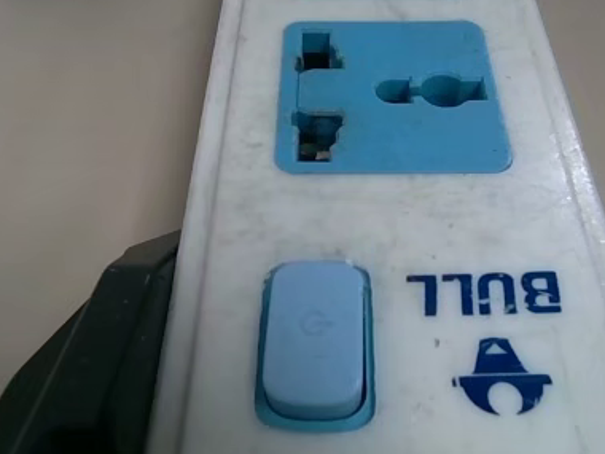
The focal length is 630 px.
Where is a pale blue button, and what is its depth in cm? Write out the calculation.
Location: (314, 344)
Edge pixels: (313, 262), (313, 419)
Size in the image = 419 − 262 = 157 px
True size ≈ 1.7 cm
Distance = focal length × true size / size in the image = 630 × 1.7 / 157 = 6.8 cm
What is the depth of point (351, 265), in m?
0.073
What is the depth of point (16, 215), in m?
0.117
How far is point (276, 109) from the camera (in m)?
0.092
